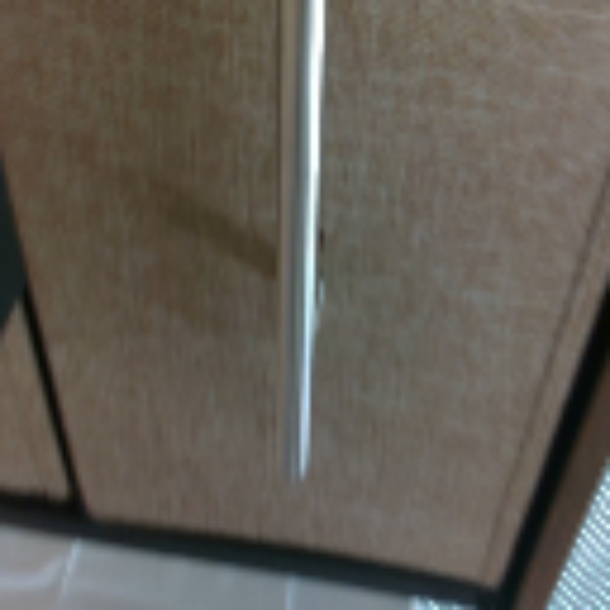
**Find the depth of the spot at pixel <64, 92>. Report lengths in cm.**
18.0 centimetres

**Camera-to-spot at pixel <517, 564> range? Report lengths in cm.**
26.8 centimetres

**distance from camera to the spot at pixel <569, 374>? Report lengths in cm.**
21.3 centimetres

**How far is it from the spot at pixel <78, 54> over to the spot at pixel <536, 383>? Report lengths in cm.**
17.5 centimetres

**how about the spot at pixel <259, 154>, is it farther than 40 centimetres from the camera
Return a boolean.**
false

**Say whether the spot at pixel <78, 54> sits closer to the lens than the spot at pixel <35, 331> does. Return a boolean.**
true

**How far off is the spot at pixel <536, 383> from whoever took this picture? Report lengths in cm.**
21.7 centimetres

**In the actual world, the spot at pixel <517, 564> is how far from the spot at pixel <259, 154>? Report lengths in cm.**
18.5 centimetres

